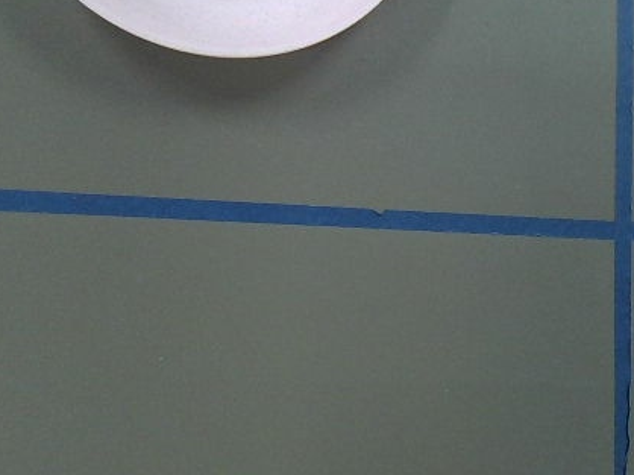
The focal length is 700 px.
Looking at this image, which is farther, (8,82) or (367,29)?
(367,29)

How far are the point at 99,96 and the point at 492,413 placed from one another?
24.8 centimetres

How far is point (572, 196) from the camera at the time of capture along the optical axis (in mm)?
369

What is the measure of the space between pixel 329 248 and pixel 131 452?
0.136 m

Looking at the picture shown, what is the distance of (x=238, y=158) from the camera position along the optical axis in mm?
349

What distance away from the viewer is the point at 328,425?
342 millimetres

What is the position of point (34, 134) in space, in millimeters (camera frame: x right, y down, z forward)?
(-131, -47, 338)

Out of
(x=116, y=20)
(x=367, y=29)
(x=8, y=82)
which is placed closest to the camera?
(x=116, y=20)

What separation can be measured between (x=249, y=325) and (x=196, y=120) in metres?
0.102

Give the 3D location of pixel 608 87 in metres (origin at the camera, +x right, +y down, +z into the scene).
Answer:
(0.157, -0.081, 0.378)

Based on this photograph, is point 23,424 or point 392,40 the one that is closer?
point 23,424

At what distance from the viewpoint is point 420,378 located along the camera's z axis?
35.0 cm

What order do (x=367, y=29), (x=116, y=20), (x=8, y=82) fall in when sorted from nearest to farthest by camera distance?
(x=116, y=20) → (x=8, y=82) → (x=367, y=29)

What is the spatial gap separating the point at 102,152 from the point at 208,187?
5.1cm

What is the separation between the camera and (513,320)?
0.359 meters

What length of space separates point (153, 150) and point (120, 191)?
2.5 cm

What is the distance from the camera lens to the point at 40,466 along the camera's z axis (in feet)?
1.063

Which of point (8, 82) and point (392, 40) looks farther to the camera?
point (392, 40)

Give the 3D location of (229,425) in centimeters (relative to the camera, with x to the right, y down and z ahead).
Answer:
(-4.2, 9.1, 33.6)

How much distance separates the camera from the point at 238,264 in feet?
1.129

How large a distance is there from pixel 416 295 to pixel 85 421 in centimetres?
16.9

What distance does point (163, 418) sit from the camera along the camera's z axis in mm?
333

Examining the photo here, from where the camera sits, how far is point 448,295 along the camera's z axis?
1.167 ft
